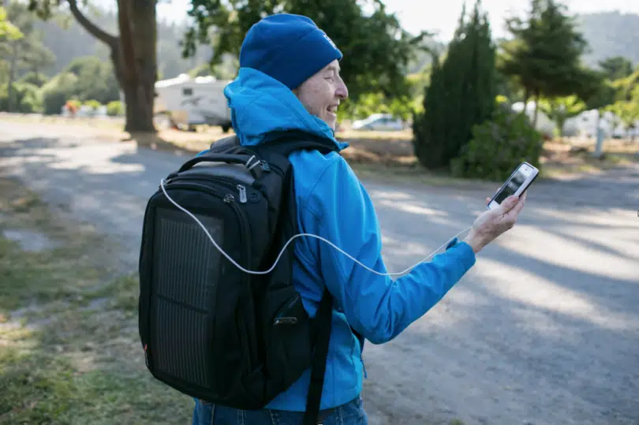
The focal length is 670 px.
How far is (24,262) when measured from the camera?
6680 mm

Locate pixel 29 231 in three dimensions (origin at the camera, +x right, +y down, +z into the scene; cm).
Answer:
(-356, 23, 827)

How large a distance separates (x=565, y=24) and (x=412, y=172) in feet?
43.7

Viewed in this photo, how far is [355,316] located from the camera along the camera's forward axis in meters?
1.72

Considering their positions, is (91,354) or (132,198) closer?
(91,354)

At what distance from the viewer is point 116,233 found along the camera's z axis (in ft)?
26.6

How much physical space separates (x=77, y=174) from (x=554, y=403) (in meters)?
11.6

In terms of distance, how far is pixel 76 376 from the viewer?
156 inches

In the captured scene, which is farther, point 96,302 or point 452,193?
point 452,193

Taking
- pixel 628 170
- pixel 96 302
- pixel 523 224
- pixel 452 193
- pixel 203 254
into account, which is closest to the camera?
pixel 203 254

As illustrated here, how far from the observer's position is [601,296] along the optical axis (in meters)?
5.67

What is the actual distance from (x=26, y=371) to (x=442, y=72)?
15410mm

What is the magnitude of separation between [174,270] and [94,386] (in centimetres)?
244

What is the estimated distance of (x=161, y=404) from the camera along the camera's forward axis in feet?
12.0

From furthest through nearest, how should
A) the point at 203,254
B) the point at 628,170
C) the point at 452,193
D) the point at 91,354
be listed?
the point at 628,170
the point at 452,193
the point at 91,354
the point at 203,254

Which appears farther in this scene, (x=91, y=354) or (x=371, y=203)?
(x=91, y=354)

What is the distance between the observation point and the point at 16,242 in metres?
7.58

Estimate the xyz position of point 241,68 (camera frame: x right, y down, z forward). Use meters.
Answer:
(-0.22, -0.41, 1.91)

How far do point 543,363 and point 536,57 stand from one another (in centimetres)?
2501

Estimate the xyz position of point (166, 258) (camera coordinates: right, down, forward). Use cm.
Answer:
(-40, 12, 176)

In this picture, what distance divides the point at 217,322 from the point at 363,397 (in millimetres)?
2298

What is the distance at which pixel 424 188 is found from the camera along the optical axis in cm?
1390

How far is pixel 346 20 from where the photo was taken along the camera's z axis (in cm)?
1919
